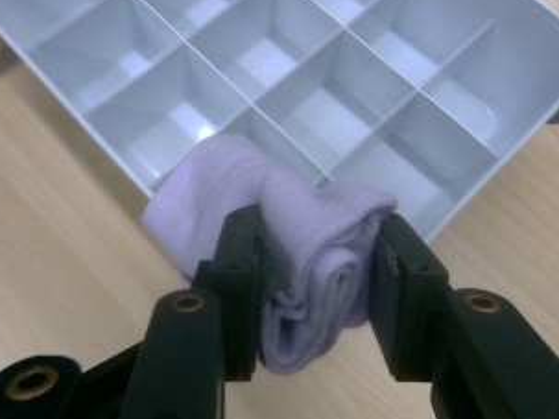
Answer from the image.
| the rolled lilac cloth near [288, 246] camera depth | 89 mm |
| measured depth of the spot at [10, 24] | 251 mm |
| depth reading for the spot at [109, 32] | 283 mm |
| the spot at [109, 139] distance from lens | 269 mm |
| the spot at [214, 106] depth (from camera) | 286 mm |
